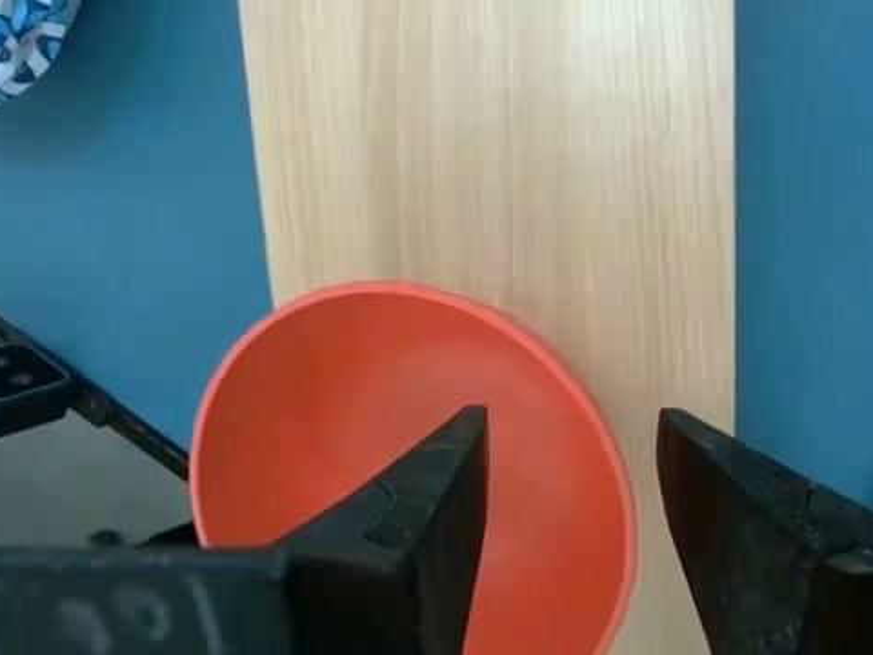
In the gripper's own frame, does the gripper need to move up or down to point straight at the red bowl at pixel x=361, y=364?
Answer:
To aim directly at the red bowl at pixel x=361, y=364, the end effector must shift, in its own frame, down.
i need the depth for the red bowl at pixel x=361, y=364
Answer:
Its depth is about 22.2 centimetres.
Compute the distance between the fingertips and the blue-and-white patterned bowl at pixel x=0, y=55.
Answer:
About 33.1 centimetres from the blue-and-white patterned bowl at pixel x=0, y=55.
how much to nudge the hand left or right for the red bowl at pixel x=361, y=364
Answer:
About 7.1 centimetres to the left, I think.
